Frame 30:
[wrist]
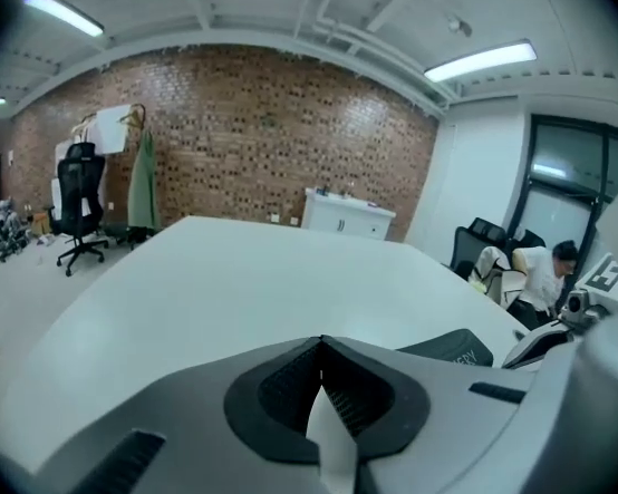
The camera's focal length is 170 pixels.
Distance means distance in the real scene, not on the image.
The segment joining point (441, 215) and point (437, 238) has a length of thirty-two centimetres.
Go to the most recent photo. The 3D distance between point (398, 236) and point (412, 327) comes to two hundred seventy-two centimetres.
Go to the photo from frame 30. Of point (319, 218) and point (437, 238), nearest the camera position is point (319, 218).
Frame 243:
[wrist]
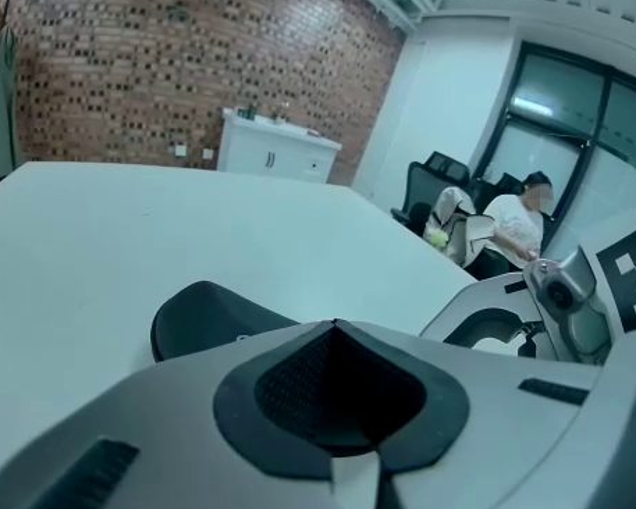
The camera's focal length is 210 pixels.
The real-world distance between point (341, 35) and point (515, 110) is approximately one hundred ninety-two centimetres.
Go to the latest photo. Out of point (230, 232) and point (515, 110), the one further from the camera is point (515, 110).
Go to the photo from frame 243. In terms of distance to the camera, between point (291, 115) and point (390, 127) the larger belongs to point (390, 127).
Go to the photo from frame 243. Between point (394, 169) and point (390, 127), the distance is fifty-four centimetres.
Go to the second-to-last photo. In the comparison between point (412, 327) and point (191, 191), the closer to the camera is point (412, 327).
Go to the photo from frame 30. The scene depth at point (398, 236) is two hundred fifty-six centimetres.
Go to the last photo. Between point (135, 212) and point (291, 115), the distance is two hundred five centimetres.
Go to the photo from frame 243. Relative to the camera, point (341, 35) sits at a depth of one hundred forty-two centimetres.
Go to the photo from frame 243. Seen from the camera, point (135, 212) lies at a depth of twenty-three centimetres.
